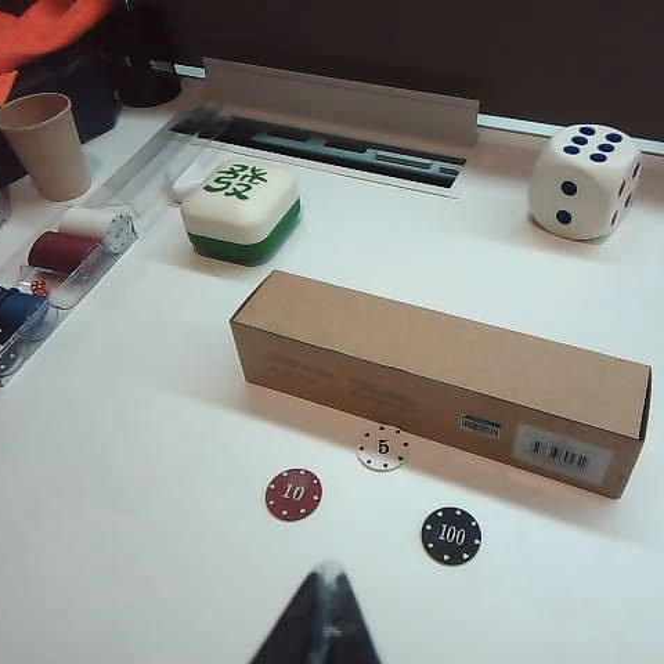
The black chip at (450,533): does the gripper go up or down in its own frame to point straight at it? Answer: Down.
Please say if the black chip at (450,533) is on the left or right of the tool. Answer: right
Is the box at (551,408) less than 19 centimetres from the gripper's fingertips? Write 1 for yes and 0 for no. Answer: 0
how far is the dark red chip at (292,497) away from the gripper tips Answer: About 0.350 metres.
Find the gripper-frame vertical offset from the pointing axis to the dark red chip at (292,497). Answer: 0.242 metres down.
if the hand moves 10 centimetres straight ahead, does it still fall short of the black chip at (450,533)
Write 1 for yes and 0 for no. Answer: 1
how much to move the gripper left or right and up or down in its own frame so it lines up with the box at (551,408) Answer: 0.108 metres right, then 0.168 metres down.
